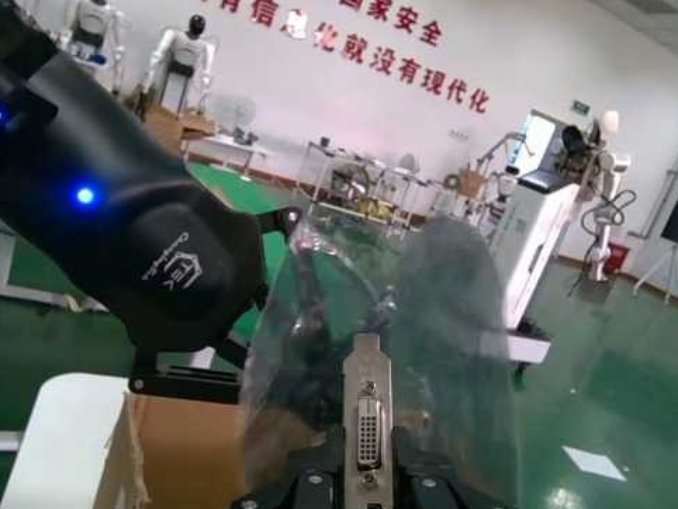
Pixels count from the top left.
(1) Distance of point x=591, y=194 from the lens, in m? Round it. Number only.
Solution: 3.6
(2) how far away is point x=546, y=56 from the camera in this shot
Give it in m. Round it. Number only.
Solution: 6.6
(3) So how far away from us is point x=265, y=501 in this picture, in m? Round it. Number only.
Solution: 0.1
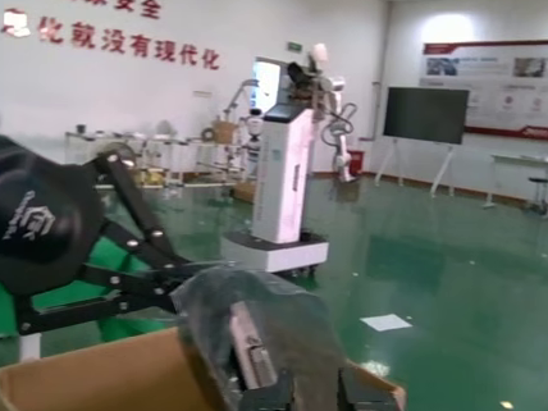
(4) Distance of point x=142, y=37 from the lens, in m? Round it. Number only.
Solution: 6.3
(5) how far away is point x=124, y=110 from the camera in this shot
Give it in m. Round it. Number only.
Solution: 6.3
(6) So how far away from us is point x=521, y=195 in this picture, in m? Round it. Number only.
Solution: 7.4
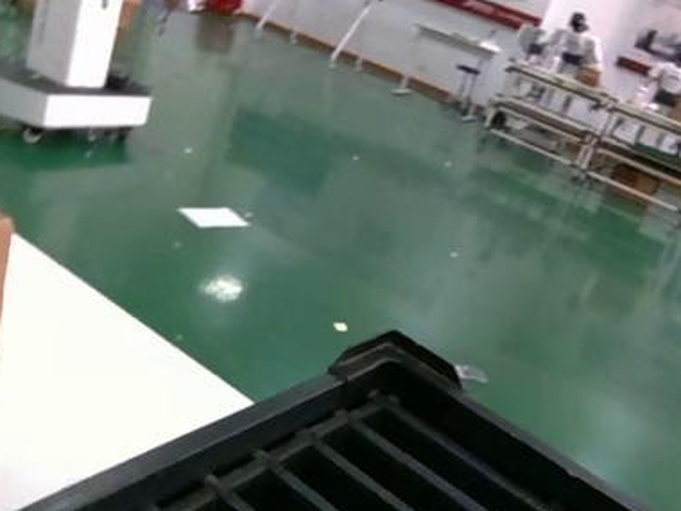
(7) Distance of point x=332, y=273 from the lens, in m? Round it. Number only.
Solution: 3.0
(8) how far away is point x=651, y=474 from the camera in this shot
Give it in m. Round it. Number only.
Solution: 2.3
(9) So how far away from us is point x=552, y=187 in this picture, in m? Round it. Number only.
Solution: 6.1
